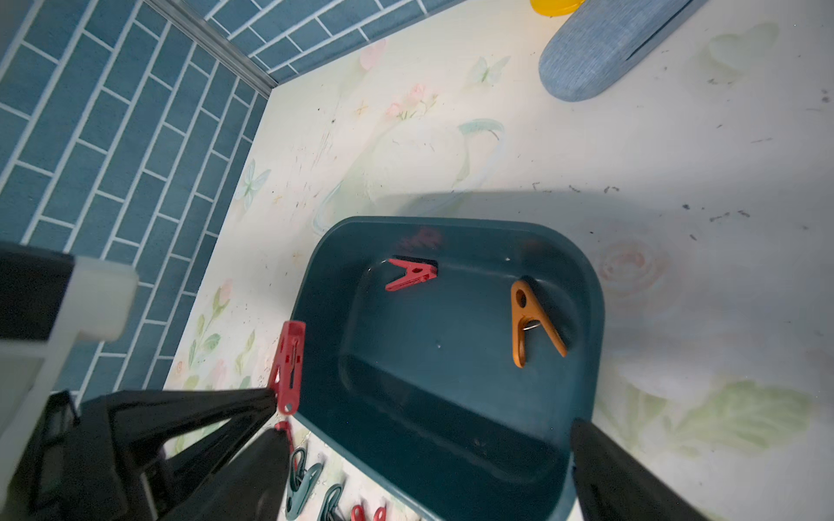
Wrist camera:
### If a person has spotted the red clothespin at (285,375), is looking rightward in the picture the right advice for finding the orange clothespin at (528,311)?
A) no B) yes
B

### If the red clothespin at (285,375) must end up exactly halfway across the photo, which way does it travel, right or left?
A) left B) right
B

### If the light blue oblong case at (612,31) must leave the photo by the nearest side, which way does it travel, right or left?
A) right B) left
A

